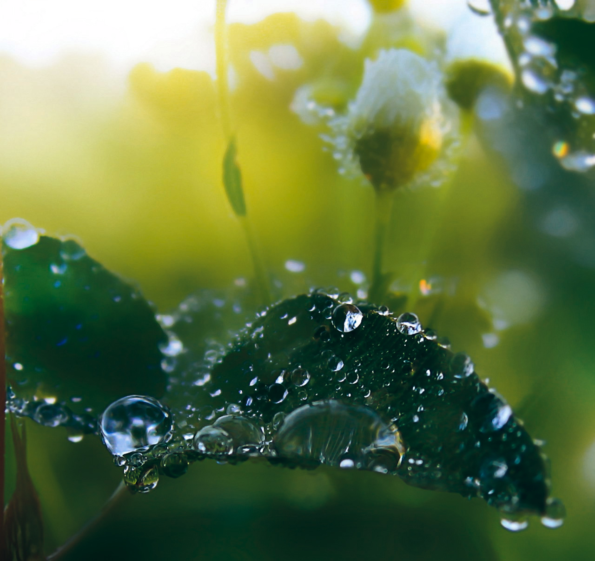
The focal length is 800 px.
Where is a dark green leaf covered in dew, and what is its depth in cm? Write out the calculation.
Pixel: (369, 405)
Endpoints: (217, 363), (544, 458)
Span in pixels = √((544 − 217)² + (458 − 363)²) = 341 px
True span ≈ 1.9 cm
Depth = focal length × true span / span in pixels = 800 × 1.9 / 341 = 4.5 cm
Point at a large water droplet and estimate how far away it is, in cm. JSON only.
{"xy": [336, 435], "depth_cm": 4.2}
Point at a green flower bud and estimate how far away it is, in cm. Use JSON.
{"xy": [398, 123], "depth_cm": 5.3}
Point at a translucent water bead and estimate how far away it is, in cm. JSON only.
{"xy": [135, 424], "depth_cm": 4.4}
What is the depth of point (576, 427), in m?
0.055
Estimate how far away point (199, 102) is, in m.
0.068
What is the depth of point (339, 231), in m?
0.067
